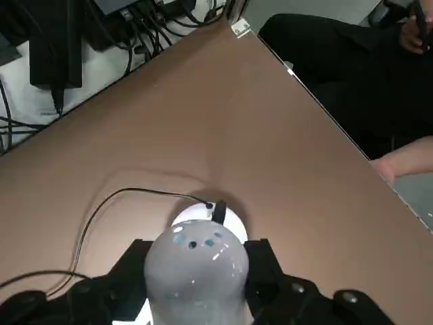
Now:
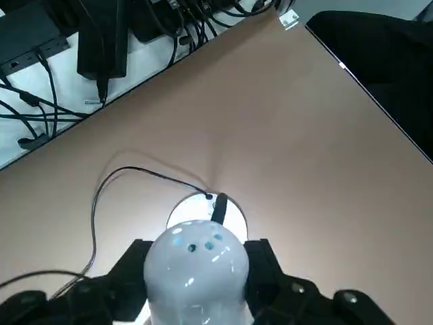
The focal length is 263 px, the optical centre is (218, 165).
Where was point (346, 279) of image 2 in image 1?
[295, 266]
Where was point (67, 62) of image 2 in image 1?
[19, 71]
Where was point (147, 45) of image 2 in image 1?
[102, 53]
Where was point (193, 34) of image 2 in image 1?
[148, 44]
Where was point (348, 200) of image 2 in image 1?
[296, 196]
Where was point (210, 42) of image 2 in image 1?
[166, 51]
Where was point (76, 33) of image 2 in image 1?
[27, 42]
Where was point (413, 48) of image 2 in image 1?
[357, 51]
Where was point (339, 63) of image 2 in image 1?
[288, 70]
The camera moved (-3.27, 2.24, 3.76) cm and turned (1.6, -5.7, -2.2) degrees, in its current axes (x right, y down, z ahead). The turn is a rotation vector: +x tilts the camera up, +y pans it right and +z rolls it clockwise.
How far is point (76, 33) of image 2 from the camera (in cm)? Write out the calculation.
Same point in image 1: (27, 42)
Lens distortion: small
Corrected for the turn = (27, 42) rotated by (-1.6, 5.7, 2.2) degrees = (71, 52)
Disparity in y = 52 - 33 = 19 px
Pixels from centre = 52 - 165 = -113 px
Depth = (focal length · move down - pixels from centre · move ahead) / disparity = (263 · 2.24 - (-113) · 3.76) / 19 = (589.12 - (-424.88)) / 19 = 1014 / 19 = 53.4 cm
